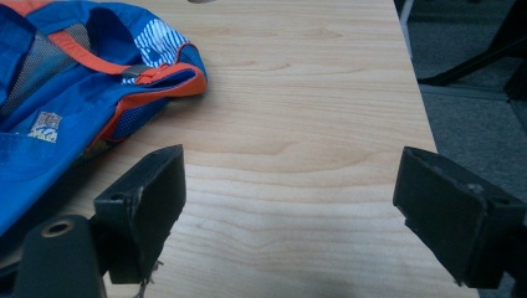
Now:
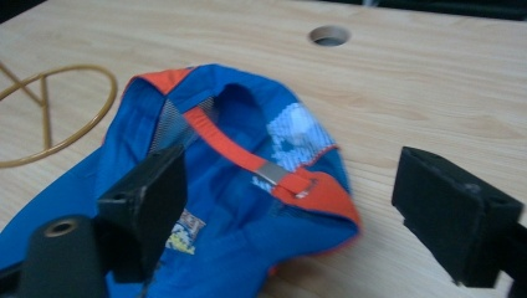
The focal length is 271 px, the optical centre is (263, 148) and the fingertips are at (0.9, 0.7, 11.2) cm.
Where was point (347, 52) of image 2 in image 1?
[218, 5]
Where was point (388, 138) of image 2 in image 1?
[246, 49]
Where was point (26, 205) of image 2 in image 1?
out of view
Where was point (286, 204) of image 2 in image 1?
[146, 83]
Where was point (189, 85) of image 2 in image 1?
[52, 12]
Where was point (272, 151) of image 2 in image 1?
[142, 62]
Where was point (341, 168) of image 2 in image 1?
[198, 59]
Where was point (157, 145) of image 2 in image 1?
[27, 76]
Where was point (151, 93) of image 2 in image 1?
[14, 29]
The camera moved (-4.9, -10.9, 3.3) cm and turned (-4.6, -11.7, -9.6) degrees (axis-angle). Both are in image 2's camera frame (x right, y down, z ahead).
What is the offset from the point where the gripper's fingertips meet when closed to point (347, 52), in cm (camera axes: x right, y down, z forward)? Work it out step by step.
Match in image 1: (218, 5)
Lens distortion: small
Corrected for the turn = (218, 5) rotated by (4.6, 11.7, 9.6) degrees = (300, -25)
Shift in y = -25 - 52 = -77 px
Pixels from centre = -25 - 148 = -173 px
Depth = (focal length * move down - pixels from centre * move ahead) / shift = (271 * (-10.9) - (-173) * 3.3) / (-77) = (-2953.9 - (-570.9)) / (-77) = -2383 / (-77) = 30.9 cm
Right of the camera = (x - centre x) * depth / focal length = (347 - 263) * 30.9 / 271 = 9.6 cm
Down from the camera = (y - centre y) * depth / focal length = (52 - 148) * 30.9 / 271 = -10.9 cm
Offset = (right, down, depth) - fingertips = (9.6, -10.9, 30.9) - (0.9, 0.7, 11.2) = (8.7, -11.6, 19.7) cm
Between the fingers? no
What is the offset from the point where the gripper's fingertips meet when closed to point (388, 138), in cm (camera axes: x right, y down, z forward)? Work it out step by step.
Match in image 1: (246, 49)
Lens distortion: small
Corrected for the turn = (246, 49) rotated by (4.6, 11.7, 9.6) degrees = (321, 25)
Shift in y = 25 - 138 = -113 px
Pixels from centre = 25 - 148 = -123 px
Depth = (focal length * move down - pixels from centre * move ahead) / shift = (271 * (-10.9) - (-123) * 3.3) / (-113) = (-2953.9 - (-405.9)) / (-113) = -2548 / (-113) = 22.5 cm
Right of the camera = (x - centre x) * depth / focal length = (388 - 263) * 22.5 / 271 = 10.4 cm
Down from the camera = (y - centre y) * depth / focal length = (138 - 148) * 22.5 / 271 = -0.8 cm
Offset = (right, down, depth) - fingertips = (10.4, -0.8, 22.5) - (0.9, 0.7, 11.2) = (9.5, -1.5, 11.3) cm
Between the fingers? no
